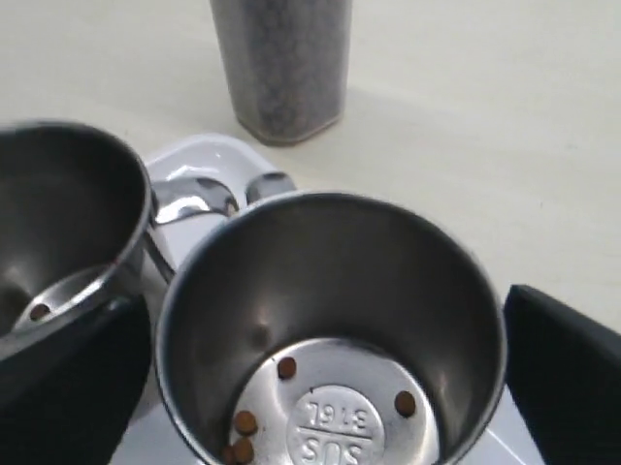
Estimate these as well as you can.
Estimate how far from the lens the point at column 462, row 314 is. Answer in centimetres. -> Seen from the camera, the point at column 462, row 314 lies at a depth of 12.3 cm.
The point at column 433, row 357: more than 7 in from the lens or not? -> no
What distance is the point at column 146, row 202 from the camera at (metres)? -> From the lens, the point at column 146, row 202 is about 0.142 m away.
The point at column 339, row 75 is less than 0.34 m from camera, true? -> yes
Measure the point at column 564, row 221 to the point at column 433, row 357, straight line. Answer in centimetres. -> The estimated distance from the point at column 433, row 357 to the point at column 564, row 221 is 14.5 cm.
